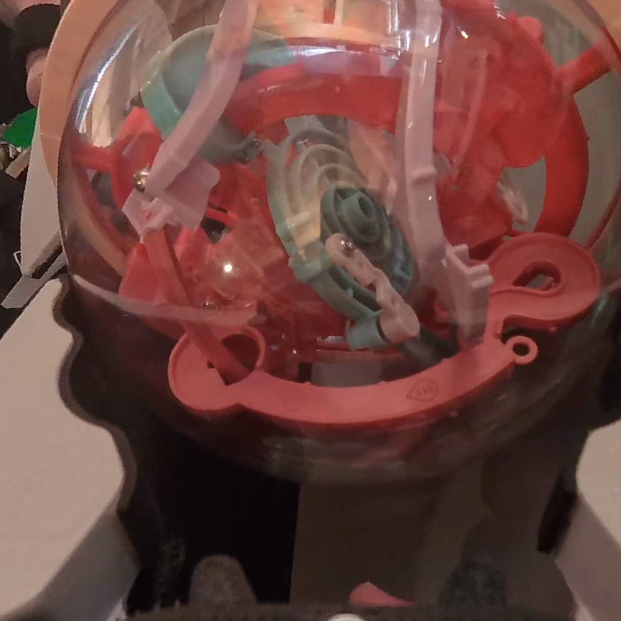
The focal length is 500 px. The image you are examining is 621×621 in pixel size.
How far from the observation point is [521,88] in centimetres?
9.1

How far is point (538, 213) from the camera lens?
3.89 inches

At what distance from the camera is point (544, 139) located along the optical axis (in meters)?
0.093

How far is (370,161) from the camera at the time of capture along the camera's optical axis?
9.1cm

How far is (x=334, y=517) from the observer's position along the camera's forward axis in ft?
0.701

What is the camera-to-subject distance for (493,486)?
0.560 ft

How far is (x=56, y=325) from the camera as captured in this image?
10.4cm

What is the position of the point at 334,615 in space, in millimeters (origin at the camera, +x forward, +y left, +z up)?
(53, -3, -31)

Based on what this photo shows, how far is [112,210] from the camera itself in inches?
4.22

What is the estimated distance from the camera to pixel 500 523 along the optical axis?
16.3 centimetres

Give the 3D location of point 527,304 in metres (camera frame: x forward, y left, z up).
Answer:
(0.096, -0.044, 0.001)

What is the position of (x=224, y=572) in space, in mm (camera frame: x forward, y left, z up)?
(61, 10, -31)
